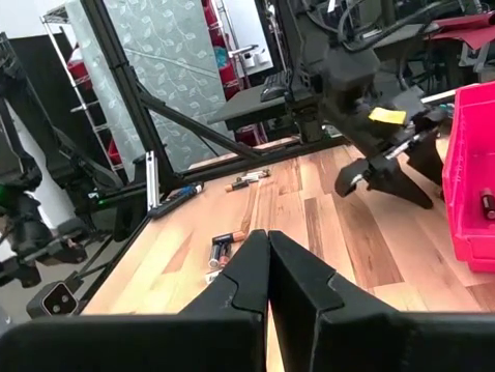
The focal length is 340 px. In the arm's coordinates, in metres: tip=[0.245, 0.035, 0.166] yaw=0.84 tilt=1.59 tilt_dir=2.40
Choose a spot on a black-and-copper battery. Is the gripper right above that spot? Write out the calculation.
Black-and-copper battery: at (489, 202)
Where the gripper would land: below the picture
Offset right in the picture ~ 0.226 m
Offset up in the picture ~ 0.243 m
Picture right, in the arm's axes = (cos(yaw), sin(yaw)) = (cos(0.84), sin(0.84)) = (0.667, 0.745)
Picture up, in the arm's axes = (-sin(yaw), cos(yaw)) = (-0.745, 0.667)
Move = offset right * picture right + offset up * picture up = 0.226 * (0.667, 0.745) + 0.243 * (-0.745, 0.667) = (-0.030, 0.330) m
Target = tip + move = (0.245, 0.035) + (-0.030, 0.330) = (0.215, 0.365) m
Length of the move = sqrt((-0.030)**2 + 0.330**2) = 0.331 m
Lined up (within 0.02 m)? 0.331 >= 0.02, so no
